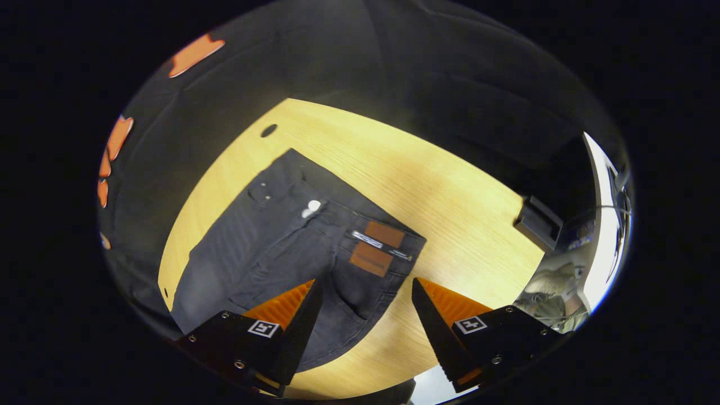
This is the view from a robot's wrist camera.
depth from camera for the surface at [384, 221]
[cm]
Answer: 23.5 cm from the camera.
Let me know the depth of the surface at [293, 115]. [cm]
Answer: I'd say 41.3 cm.
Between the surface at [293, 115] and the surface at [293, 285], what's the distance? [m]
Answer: I get 0.468 m.
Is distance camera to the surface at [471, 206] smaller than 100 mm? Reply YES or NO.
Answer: NO
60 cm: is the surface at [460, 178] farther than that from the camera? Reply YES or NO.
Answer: NO
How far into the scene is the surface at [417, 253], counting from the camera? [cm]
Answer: I'd estimate 20.7 cm.
